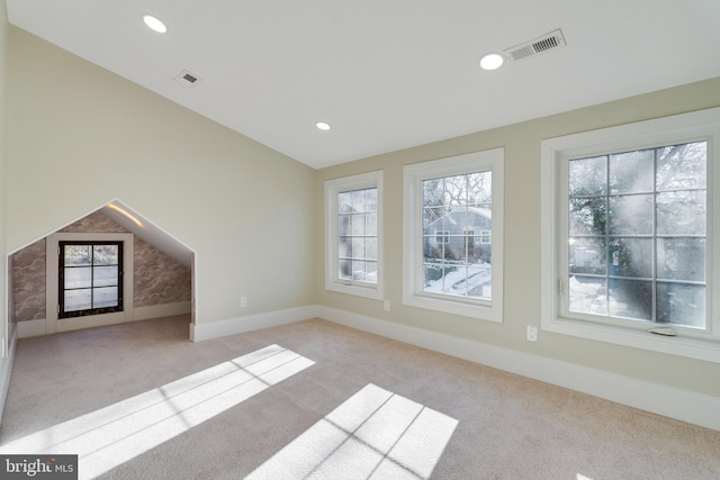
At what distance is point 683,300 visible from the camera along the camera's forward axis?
2.27m

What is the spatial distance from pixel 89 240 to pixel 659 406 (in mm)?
6198

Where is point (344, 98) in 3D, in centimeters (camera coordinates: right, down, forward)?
(-14, -128, 298)

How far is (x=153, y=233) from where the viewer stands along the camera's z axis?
413cm

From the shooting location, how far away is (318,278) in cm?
491

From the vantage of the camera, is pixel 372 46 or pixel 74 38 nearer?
pixel 372 46

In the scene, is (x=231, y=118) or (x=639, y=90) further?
(x=231, y=118)

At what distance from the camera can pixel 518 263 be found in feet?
9.47

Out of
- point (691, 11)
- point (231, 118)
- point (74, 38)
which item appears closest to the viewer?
point (691, 11)

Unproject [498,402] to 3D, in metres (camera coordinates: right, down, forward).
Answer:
(1.01, 1.19, 2.39)

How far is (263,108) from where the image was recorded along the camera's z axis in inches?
133

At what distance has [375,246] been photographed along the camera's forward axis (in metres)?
4.25

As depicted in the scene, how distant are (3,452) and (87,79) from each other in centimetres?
305

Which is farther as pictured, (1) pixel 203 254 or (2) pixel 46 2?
(1) pixel 203 254

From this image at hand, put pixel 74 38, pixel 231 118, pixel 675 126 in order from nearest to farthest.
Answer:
pixel 675 126
pixel 74 38
pixel 231 118

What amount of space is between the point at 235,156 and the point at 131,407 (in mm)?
2834

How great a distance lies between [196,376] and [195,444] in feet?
3.40

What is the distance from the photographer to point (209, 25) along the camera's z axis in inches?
92.9

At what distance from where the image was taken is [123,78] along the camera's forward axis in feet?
10.8

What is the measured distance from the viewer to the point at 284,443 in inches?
76.1

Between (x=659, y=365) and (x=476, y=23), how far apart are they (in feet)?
8.43

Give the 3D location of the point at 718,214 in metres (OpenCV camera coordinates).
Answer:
(2.27, -0.16, 2.09)

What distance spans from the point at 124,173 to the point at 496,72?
3.54 metres
